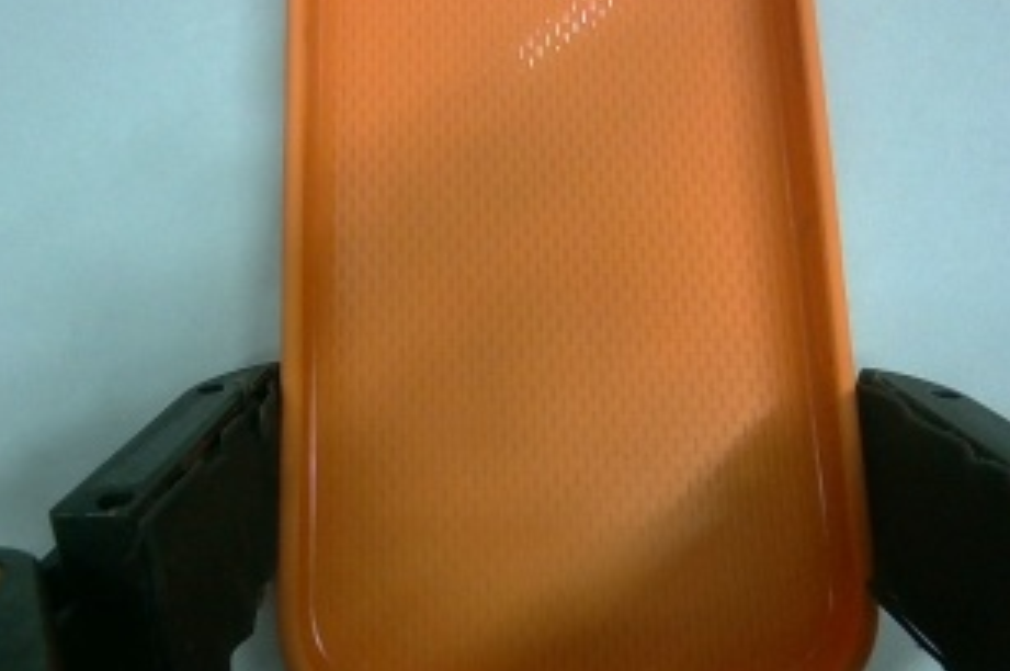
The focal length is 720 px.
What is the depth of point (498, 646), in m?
0.087
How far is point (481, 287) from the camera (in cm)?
9.4
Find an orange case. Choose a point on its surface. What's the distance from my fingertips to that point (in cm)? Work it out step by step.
Where the fingertips would meet: at (561, 433), depth ≈ 11.4 cm
Orange case: at (574, 534), depth ≈ 8.8 cm
Ahead = object depth - fingertip depth = 8.8 - 11.4 = -2.6 cm
Right of the fingertips ≈ 0.0 cm
Down from the fingertips ≈ 1.1 cm
Distance = √(ahead² + right² + down²) = √((-2.6)² + 0.0² + 1.1²) = 2.8 cm
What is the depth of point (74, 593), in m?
0.061
